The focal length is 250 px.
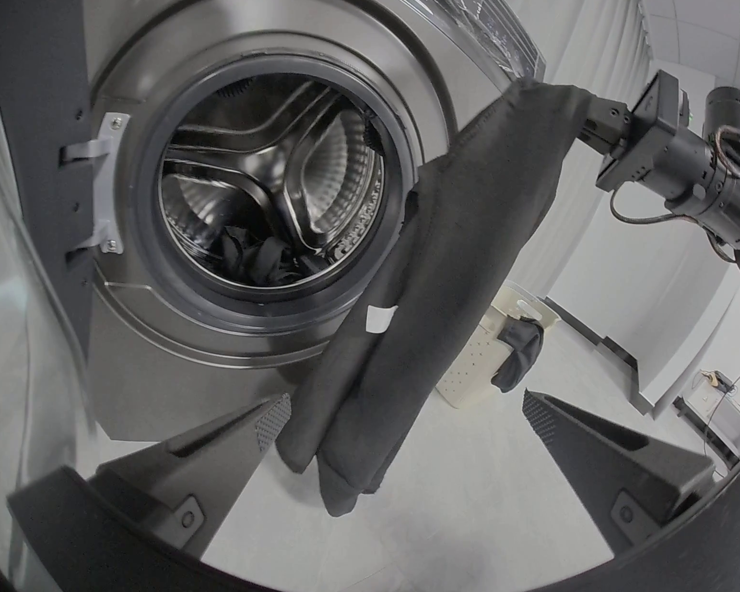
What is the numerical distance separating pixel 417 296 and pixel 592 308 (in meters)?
2.516

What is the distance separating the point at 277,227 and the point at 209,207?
0.151 m

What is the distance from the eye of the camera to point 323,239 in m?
0.621

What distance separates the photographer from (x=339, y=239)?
0.621 meters

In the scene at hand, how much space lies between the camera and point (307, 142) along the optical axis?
1.455 ft

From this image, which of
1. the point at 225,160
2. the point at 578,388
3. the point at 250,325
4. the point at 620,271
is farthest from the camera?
the point at 620,271

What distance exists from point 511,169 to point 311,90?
0.469m

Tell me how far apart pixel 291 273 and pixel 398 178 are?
275 millimetres

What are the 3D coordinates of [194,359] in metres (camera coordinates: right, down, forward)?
(-0.236, 0.088, 0.300)

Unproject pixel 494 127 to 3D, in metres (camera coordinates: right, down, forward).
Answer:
(0.076, -0.105, 0.122)

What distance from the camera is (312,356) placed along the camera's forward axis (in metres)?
0.401

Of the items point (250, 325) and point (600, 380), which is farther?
point (600, 380)

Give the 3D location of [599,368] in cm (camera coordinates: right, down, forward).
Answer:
(162.4, 57.9, 131.9)

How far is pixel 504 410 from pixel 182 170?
1.122 m

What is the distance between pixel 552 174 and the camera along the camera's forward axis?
4.55 inches

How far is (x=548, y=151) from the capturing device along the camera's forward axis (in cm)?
11.0

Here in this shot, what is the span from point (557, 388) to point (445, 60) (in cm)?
133.8

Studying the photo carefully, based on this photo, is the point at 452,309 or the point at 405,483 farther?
the point at 405,483

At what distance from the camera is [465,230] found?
143mm

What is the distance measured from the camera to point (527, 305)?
0.829 meters

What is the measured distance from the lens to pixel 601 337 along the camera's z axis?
5.451ft

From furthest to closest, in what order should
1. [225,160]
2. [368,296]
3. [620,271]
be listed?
[620,271]
[225,160]
[368,296]

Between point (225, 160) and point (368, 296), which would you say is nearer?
point (368, 296)
